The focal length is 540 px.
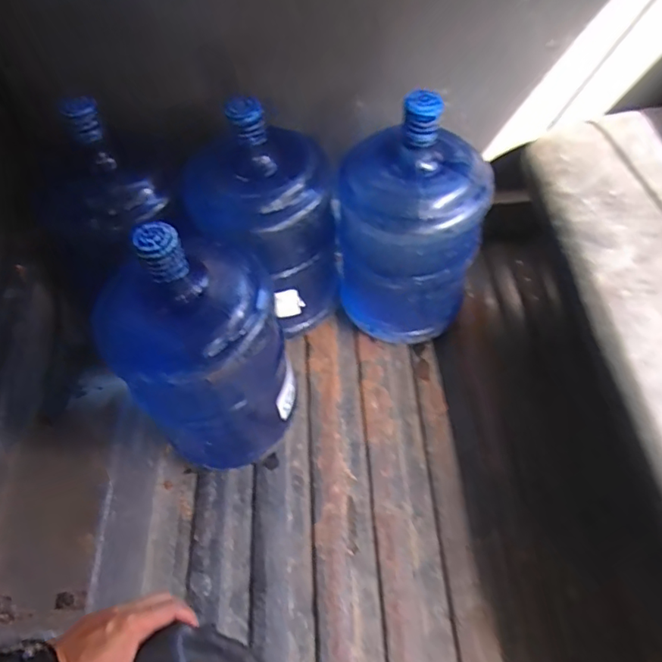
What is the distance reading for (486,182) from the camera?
0.858 meters

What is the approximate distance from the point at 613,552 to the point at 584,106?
0.781 meters

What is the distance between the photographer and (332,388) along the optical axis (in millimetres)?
1050

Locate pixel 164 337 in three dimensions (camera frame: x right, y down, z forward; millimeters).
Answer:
(-226, 9, 742)

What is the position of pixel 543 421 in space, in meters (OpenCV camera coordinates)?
(0.387, 0.165, 0.986)

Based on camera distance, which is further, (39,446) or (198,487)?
(198,487)

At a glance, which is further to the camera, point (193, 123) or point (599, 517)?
point (193, 123)

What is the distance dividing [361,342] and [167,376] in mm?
489

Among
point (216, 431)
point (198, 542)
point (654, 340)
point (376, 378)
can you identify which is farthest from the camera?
point (376, 378)

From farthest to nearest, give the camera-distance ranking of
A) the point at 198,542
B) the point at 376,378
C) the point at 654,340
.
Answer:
the point at 376,378 > the point at 198,542 > the point at 654,340

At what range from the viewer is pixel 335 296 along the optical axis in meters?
1.091

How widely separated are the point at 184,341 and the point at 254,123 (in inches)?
13.43

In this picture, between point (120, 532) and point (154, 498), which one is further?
point (154, 498)

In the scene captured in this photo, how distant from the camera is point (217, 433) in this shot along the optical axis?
2.743 feet

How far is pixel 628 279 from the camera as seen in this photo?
76.9 centimetres

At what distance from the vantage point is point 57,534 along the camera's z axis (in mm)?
779

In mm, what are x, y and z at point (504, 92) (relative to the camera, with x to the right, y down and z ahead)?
(317, -436, 998)

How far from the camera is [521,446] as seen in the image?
0.960m

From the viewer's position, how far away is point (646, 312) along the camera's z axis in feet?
2.420

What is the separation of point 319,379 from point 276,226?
1.082 ft

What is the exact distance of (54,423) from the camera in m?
0.888

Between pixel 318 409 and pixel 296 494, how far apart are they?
0.163 m

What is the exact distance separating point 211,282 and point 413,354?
48.5 cm
